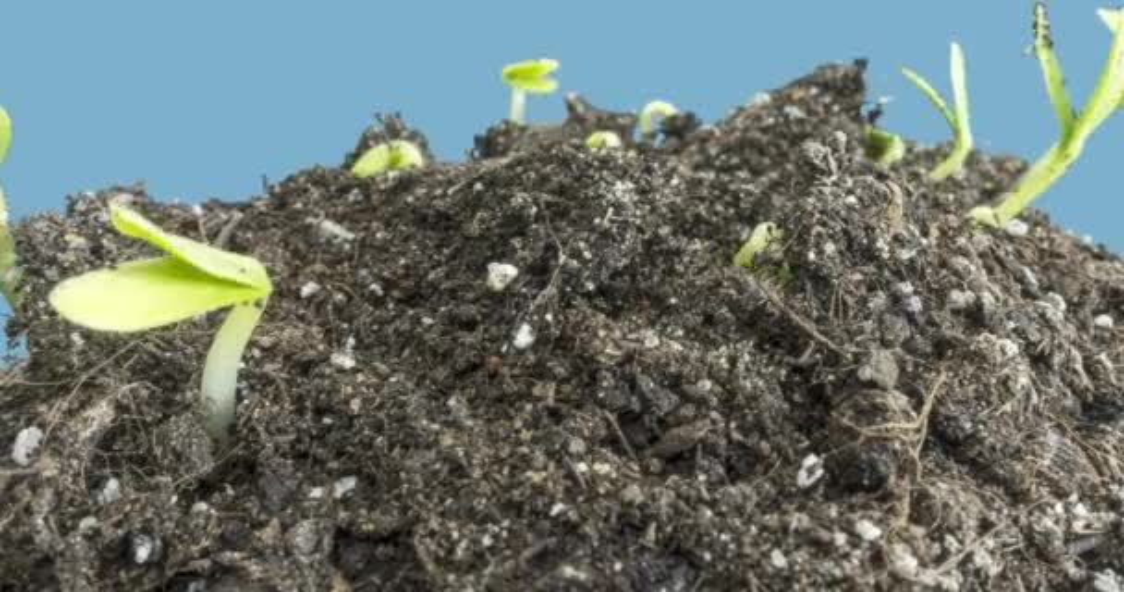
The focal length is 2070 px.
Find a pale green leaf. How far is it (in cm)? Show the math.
Location: (145, 295)
Edges: (50, 302), (259, 289)
Size in pixels = √((259 - 50)² + (302 - 289)²) = 209 px
Physical size ≈ 2.0 cm
Depth = focal length · physical size / size in pixels = 2070 · 2.0 / 209 = 19.8 cm
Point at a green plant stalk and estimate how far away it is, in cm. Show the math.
Location: (228, 367)
Edges: (211, 435), (243, 304)
Size in pixels = √((243 - 211)² + (435 - 304)²) = 135 px
Physical size ≈ 1.4 cm
Depth = focal length · physical size / size in pixels = 2070 · 1.4 / 135 = 21.5 cm
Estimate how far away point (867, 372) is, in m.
0.22
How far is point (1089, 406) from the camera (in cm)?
24.6
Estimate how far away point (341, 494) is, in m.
0.22
